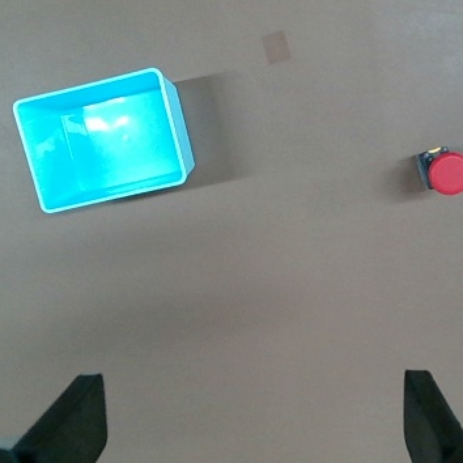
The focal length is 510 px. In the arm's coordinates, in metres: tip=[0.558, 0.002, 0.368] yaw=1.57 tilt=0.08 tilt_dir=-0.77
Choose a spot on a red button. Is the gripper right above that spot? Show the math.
Red button: pixel (449, 173)
Going straight down, the gripper lands at: (299, 200)
Offset right in the image: about 0.137 m
Offset up in the image: about 0.035 m
Image right, in the arm's axes = (cos(yaw), sin(yaw)) = (cos(1.57), sin(1.57)) = (0.001, 1.000)
Image up, in the arm's axes = (-sin(yaw), cos(yaw)) = (-1.000, 0.001)
Move = offset right * image right + offset up * image up = 0.137 * (0.001, 1.000) + 0.035 * (-1.000, 0.001) = (-0.035, 0.137) m
Goal = tip + move = (0.558, 0.002) + (-0.035, 0.137) = (0.523, 0.139) m
Length of the move = sqrt((-0.035)^2 + 0.137^2) = 0.141 m
Lined up (within 0.02 m)? 0.141 >= 0.02, so no
